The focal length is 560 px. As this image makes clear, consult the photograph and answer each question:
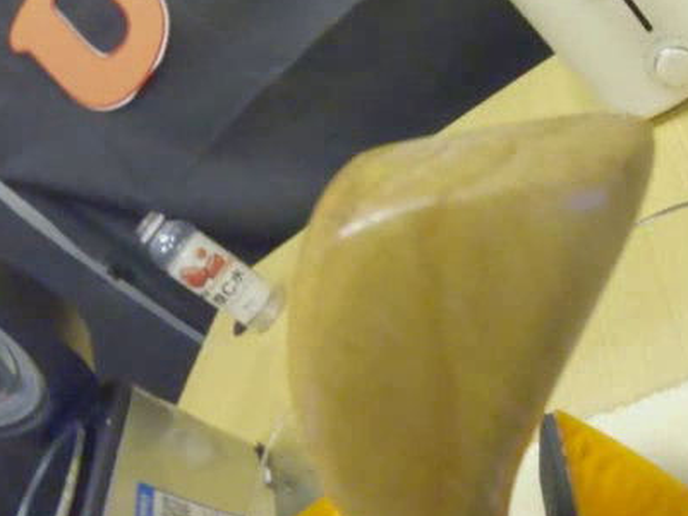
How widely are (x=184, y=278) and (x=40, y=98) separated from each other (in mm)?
551

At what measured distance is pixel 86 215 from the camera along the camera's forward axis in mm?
987

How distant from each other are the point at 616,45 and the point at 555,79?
0.212 meters

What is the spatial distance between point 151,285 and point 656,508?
1.077 meters

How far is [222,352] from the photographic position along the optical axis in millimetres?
716

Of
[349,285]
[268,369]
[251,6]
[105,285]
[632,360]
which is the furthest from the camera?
[105,285]

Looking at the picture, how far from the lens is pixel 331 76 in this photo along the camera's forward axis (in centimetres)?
71.3

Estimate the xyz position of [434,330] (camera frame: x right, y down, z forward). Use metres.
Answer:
(0.008, 0.008, 0.051)

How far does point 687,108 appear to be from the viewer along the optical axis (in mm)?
300

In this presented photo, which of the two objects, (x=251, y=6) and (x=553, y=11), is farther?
(x=251, y=6)

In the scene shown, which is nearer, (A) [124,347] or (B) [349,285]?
(B) [349,285]

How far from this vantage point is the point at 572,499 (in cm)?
9.2

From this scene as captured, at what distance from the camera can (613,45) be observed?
281 mm

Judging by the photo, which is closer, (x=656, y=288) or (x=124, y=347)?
(x=656, y=288)

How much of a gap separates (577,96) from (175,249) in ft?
1.470

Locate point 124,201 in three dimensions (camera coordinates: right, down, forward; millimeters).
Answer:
(-400, -101, 937)

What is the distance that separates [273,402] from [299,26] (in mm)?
522

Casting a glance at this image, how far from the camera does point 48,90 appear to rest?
0.832 m

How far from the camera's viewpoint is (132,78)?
0.784 m

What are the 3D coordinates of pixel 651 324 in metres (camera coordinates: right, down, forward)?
(0.142, 0.039, 0.231)

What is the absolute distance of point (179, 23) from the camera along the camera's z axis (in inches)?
28.12

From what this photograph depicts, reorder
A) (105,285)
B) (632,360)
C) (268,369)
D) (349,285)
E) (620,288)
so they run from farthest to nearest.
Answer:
(105,285)
(268,369)
(620,288)
(632,360)
(349,285)

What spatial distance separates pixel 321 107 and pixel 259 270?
10.73 inches
